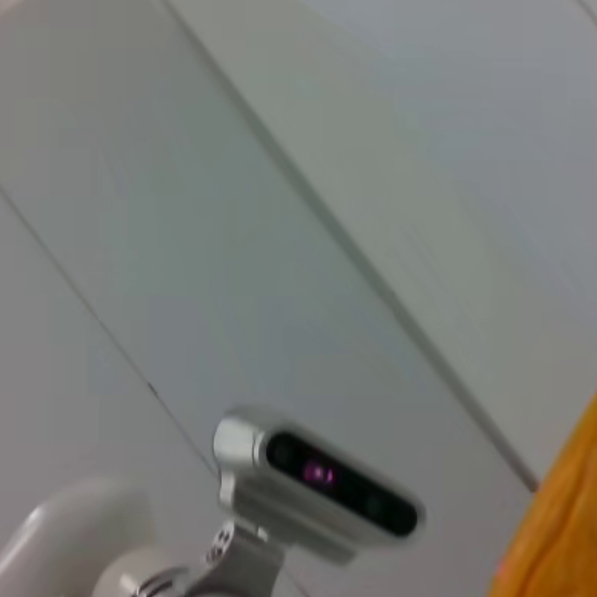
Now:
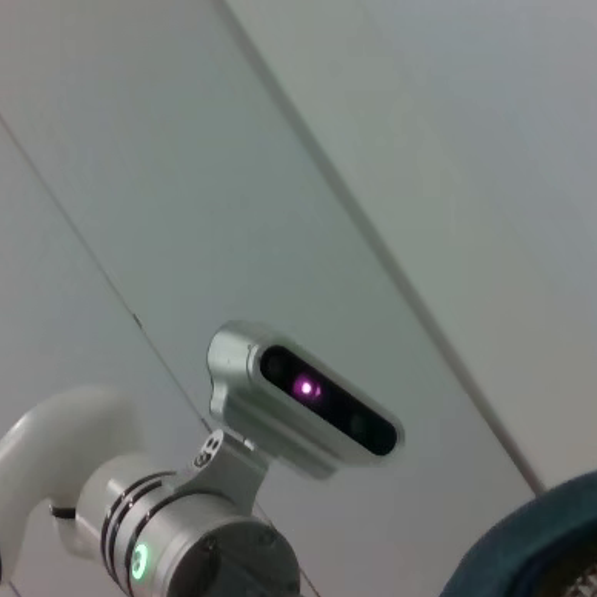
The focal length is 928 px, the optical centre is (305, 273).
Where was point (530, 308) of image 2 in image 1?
[550, 361]
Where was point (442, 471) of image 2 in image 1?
[474, 531]
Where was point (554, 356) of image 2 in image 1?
[580, 408]
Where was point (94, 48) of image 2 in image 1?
[98, 127]
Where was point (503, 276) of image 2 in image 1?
[521, 329]
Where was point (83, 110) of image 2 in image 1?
[90, 188]
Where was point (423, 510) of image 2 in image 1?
[458, 572]
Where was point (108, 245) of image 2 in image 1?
[121, 320]
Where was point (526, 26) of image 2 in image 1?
[523, 84]
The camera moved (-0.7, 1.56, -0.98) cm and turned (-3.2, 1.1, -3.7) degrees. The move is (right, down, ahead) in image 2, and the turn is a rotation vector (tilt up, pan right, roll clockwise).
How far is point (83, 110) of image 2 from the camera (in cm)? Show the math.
Match in image 1: (90, 188)
Lens distortion: small
Corrected for the turn = (90, 188) rotated by (3.2, -1.1, 3.7) degrees = (77, 120)
Disparity in y = 120 - 110 = 10 px
Pixels from centre = 120 - 273 = -153 px
Depth = (focal length * move down - pixels from centre * move ahead) / disparity = (928 * 1.56 - (-153) * (-0.98)) / 10 = (1447.68 - 149.94) / 10 = 1297.74 / 10 = 129.8 cm
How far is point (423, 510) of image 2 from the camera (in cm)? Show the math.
Match in image 1: (458, 572)
Lens distortion: small
Corrected for the turn = (458, 572) rotated by (3.2, -1.1, 3.7) degrees = (420, 523)
Disparity in y = 523 - 510 = 13 px
Pixels from centre = 523 - 273 = 250 px
Depth = (focal length * move down - pixels from centre * move ahead) / disparity = (928 * 1.56 - 250 * (-0.98)) / 13 = (1447.68 - (-245)) / 13 = 1692.68 / 13 = 130.2 cm
